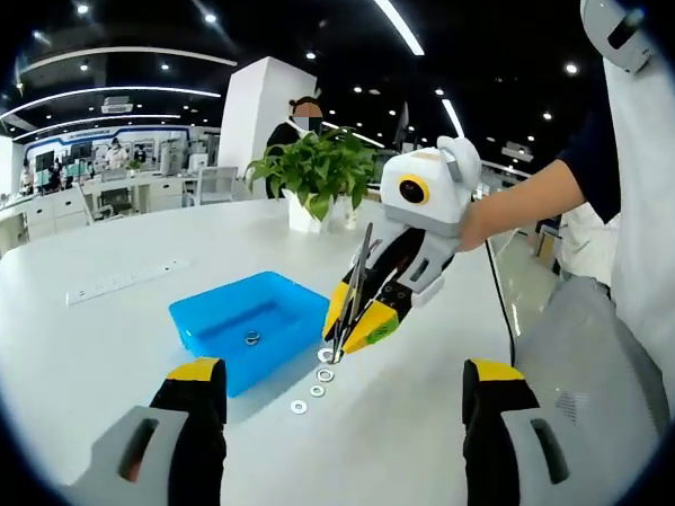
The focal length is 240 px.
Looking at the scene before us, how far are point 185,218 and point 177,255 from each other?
0.382 metres

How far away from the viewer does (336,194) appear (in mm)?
654

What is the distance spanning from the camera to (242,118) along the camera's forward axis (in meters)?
2.864

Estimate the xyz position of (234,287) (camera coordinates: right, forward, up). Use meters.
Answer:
(-0.136, 0.293, -0.046)

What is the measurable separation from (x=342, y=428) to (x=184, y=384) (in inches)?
6.36

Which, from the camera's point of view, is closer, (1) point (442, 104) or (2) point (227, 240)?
(2) point (227, 240)

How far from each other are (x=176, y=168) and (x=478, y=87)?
4579 millimetres

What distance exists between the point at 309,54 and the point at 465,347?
3880mm

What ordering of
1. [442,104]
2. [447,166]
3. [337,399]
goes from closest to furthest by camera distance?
1. [447,166]
2. [337,399]
3. [442,104]

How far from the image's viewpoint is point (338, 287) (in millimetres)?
200

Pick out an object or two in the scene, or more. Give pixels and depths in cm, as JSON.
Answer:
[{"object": "container", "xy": [204, 311], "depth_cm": 25.6}]

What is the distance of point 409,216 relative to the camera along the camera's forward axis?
0.670 ft

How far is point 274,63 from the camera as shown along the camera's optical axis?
8.257ft

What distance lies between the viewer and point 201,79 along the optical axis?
9.938ft

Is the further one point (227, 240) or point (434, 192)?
point (227, 240)

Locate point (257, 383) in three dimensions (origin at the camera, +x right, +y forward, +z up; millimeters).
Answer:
(-83, 208, -134)

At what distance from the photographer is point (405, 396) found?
21.5cm

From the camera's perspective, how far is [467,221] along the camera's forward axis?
21.4 centimetres
